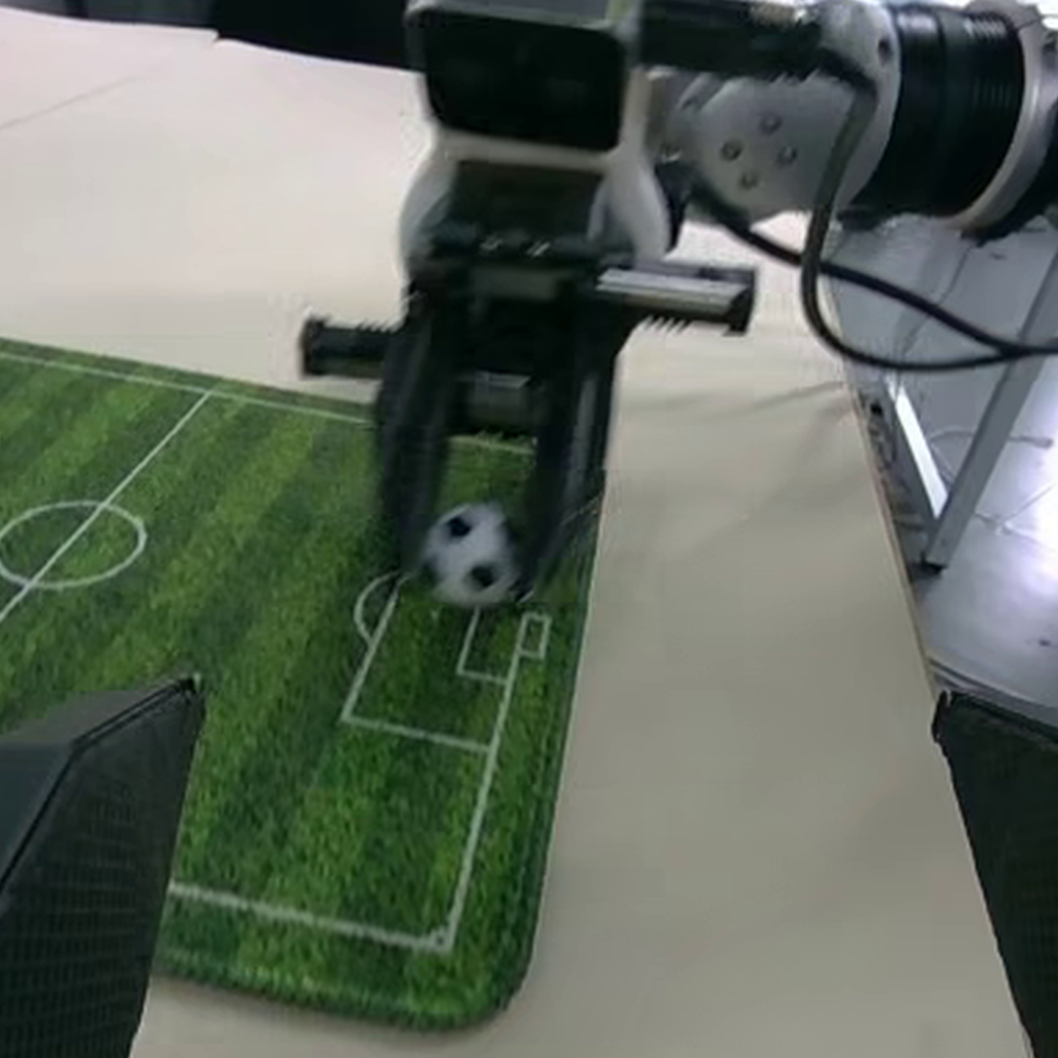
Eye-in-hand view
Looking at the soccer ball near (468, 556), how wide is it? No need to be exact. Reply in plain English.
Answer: 0.02 metres
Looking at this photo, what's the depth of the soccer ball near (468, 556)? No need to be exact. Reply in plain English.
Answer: 0.23 metres.
